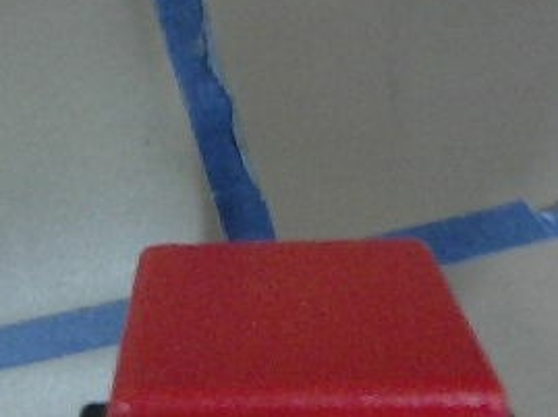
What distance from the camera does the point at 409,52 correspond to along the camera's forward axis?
18.1cm

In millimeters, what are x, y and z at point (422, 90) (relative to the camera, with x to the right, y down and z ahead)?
(27, -23, 184)

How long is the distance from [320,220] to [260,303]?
2.11 inches

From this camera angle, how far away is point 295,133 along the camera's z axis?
0.615ft

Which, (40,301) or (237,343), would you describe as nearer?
(237,343)

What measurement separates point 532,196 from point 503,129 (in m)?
0.015

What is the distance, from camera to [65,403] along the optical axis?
21.2 centimetres

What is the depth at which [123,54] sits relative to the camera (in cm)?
18.1

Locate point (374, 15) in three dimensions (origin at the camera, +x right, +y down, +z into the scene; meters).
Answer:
(0.018, -0.036, 0.178)

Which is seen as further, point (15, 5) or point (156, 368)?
point (15, 5)

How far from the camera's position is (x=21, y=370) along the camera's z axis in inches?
8.23

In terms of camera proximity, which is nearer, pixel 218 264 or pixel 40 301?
pixel 218 264

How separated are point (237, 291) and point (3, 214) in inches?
2.74

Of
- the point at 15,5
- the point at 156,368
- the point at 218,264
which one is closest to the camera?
the point at 156,368

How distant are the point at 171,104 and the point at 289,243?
4.1cm

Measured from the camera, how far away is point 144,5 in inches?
6.98

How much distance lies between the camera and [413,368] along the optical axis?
12.9 cm

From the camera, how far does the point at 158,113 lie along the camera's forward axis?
0.610ft

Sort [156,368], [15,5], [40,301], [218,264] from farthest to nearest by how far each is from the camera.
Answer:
[40,301] → [15,5] → [218,264] → [156,368]

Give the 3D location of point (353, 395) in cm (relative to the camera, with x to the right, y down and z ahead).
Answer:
(0.9, 2.3, 12.3)

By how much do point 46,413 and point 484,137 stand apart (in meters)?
0.110

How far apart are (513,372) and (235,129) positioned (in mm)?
78

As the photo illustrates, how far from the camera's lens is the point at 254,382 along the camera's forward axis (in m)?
0.124
